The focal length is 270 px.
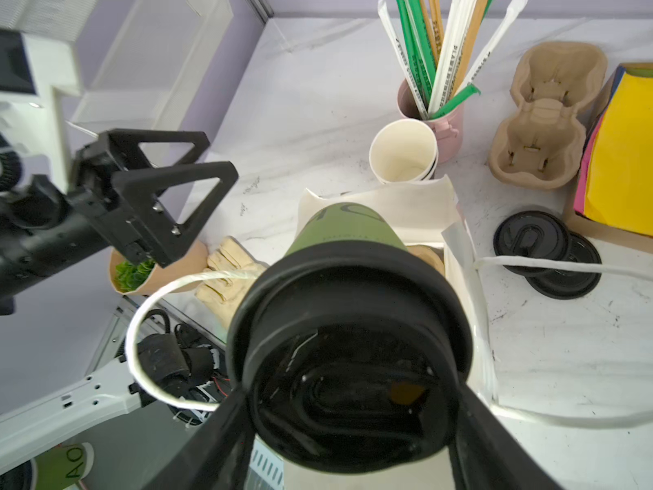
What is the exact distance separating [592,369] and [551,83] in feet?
1.262

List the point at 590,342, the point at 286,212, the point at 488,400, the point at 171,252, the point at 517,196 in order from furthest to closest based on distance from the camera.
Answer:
the point at 286,212, the point at 517,196, the point at 590,342, the point at 171,252, the point at 488,400

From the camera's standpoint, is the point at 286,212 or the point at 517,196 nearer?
the point at 517,196

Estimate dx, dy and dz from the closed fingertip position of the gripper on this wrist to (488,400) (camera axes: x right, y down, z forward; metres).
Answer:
(0.102, 0.050, 0.084)

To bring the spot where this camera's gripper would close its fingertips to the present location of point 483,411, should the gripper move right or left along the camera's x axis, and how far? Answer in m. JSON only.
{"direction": "right", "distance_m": 0.035}

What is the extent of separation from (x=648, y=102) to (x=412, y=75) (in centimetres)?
29.6

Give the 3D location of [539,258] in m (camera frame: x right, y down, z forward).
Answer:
(0.275, 0.016, 0.333)

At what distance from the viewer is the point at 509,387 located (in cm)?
35.1

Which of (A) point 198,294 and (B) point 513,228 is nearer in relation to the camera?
(B) point 513,228

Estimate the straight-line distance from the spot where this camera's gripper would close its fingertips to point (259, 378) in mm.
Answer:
34

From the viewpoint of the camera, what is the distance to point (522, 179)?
13.82 inches

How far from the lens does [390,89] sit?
20.69 inches

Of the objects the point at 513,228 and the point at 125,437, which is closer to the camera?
the point at 513,228

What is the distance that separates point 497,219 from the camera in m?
0.399

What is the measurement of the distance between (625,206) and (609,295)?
0.352 ft

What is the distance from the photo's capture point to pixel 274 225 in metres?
0.568

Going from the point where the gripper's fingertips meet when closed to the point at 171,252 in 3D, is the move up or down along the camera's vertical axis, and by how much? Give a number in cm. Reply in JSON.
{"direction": "up", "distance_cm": 4.4}

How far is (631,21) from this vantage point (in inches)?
14.83

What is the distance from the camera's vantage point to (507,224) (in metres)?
0.374

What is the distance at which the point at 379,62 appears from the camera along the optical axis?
0.549 m

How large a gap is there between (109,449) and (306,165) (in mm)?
690

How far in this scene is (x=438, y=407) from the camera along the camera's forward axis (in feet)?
0.257

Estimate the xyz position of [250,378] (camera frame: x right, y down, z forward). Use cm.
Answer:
(-2.1, 3.5, 8.0)

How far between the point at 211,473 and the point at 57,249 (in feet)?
0.743

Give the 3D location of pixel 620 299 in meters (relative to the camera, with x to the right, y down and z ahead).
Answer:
(0.374, 0.065, 0.321)

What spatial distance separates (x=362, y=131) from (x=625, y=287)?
0.455m

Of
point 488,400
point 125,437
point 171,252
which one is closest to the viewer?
point 488,400
